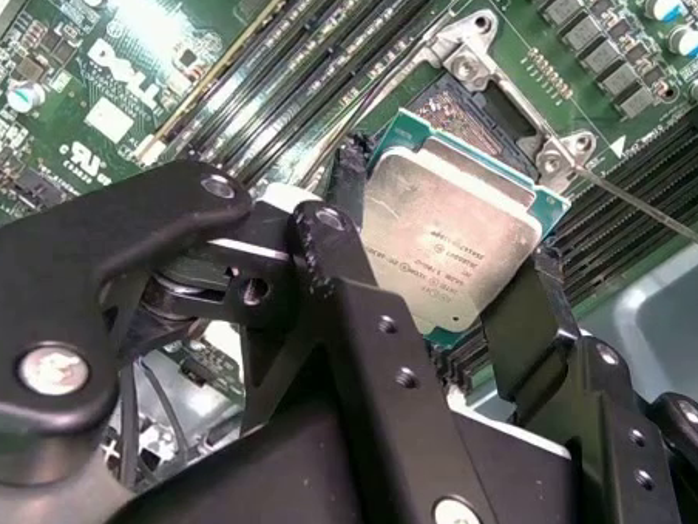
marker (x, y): marker not found
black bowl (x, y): black bowl not found
